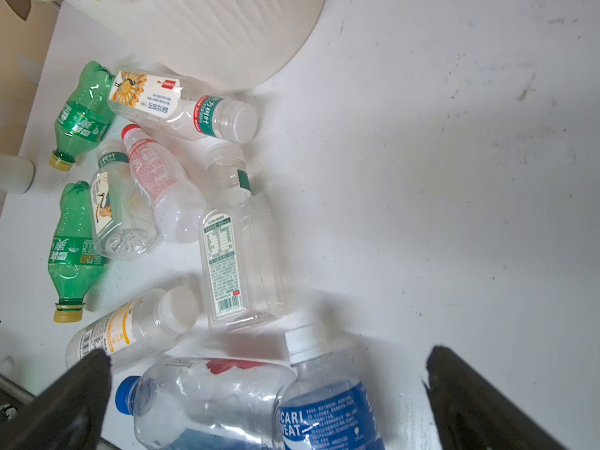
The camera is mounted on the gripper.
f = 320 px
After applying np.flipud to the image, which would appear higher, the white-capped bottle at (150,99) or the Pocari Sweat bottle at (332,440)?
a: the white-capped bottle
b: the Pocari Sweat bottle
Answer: b
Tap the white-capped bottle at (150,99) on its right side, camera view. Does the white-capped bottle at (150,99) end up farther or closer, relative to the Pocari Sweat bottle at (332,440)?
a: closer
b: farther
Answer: b
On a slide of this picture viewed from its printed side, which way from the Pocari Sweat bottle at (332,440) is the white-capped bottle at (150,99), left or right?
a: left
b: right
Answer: a
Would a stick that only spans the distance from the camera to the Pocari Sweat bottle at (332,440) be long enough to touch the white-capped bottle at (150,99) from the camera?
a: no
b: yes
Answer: a
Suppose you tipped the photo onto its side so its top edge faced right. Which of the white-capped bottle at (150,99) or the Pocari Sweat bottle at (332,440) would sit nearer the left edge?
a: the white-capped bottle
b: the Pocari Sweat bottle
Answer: b
